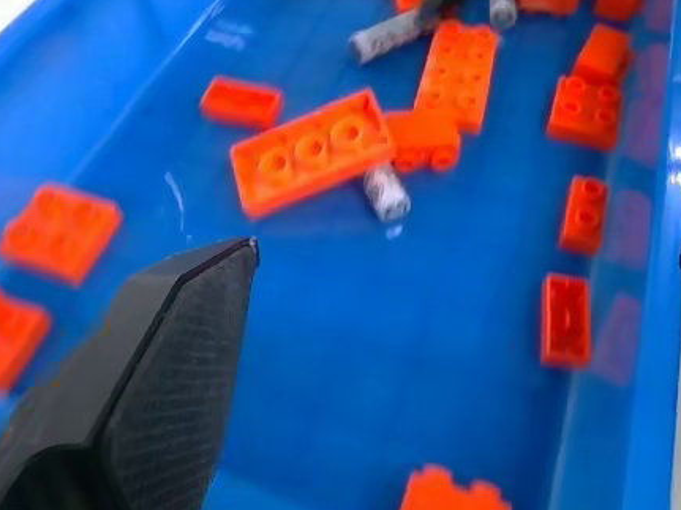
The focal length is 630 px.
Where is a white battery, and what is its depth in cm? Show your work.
Position in the image: (387, 195)
Opposite edges: (373, 168), (399, 218)
Apparent size = sqrt((399 - 373)**2 + (218 - 168)**2) = 56 px
True size ~ 2.2 cm
Distance = focal length * true size / apparent size = 630 * 2.2 / 56 = 24.8 cm
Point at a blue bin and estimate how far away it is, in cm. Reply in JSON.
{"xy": [391, 363], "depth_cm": 21.4}
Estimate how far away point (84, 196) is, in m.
0.228
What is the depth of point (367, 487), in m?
0.191
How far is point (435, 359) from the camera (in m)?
0.216
